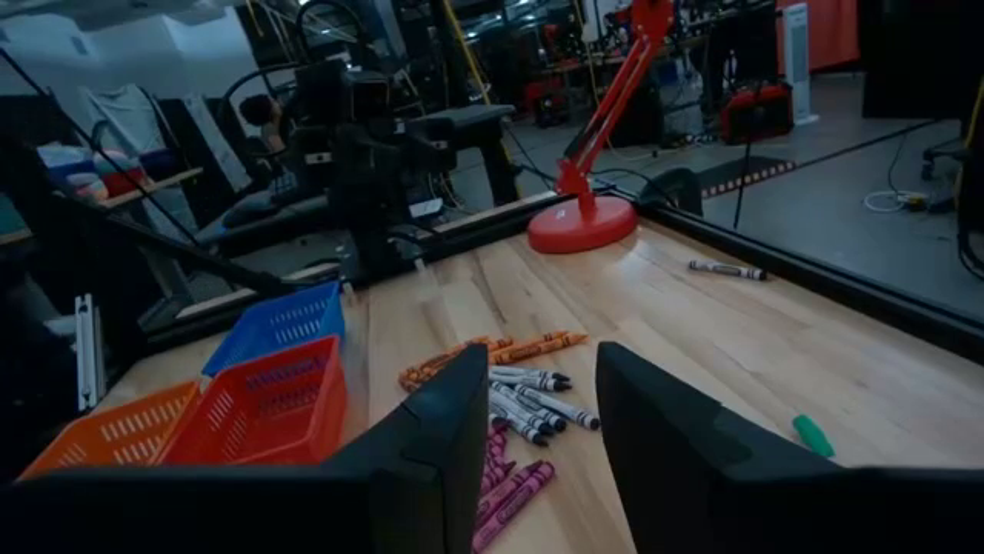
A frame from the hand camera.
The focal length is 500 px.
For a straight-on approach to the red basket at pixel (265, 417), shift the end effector 8.7 in left and 8.6 in down.
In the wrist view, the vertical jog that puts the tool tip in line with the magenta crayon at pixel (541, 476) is 6.5 in down.
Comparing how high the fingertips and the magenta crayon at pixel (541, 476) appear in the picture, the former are higher.
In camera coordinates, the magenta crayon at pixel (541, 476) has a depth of 12.0 in.
